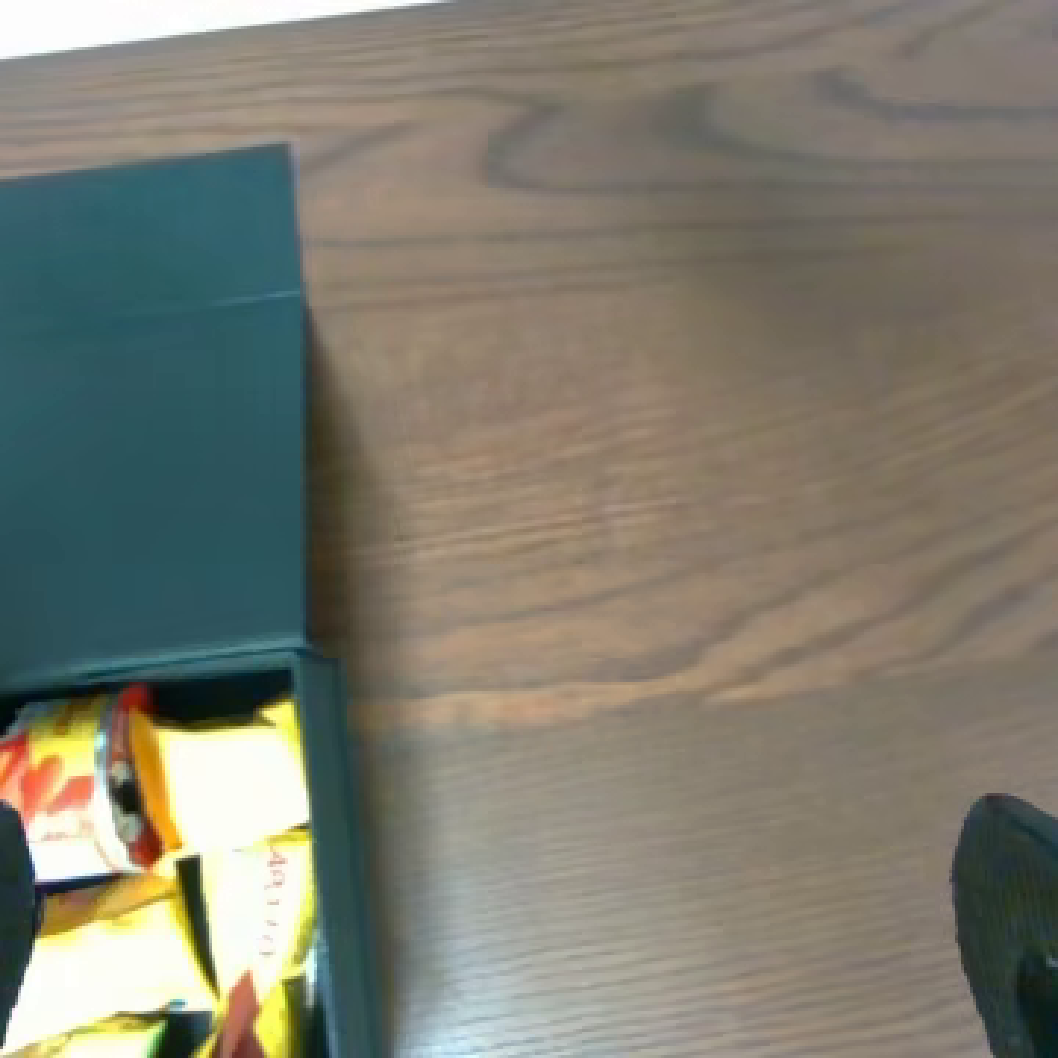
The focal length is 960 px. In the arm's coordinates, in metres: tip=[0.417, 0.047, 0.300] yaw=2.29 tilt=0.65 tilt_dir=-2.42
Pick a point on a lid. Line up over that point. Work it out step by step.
Lid: pixel (54, 527)
Spot straight below the gripper: (486, 776)
Error right in the image ≈ -0.163 m
Error up in the image ≈ 0.093 m
Image right, in the arm's axes = (cos(yaw), sin(yaw)) = (cos(2.29), sin(2.29)) = (-0.659, 0.752)
Image up, in the arm's axes = (-sin(yaw), cos(yaw)) = (-0.752, -0.659)
Move = error right * image right + error up * image up = -0.163 * (-0.659, 0.752) + 0.093 * (-0.752, -0.659) = (0.037, -0.184) m
Goal = tip + move = (0.417, 0.047) + (0.037, -0.184) = (0.454, -0.137) m
Length of the move = sqrt(0.037^2 + (-0.184)^2) = 0.188 m
Lined up before the move (within 0.02 m)? 0.188 >= 0.02, so no
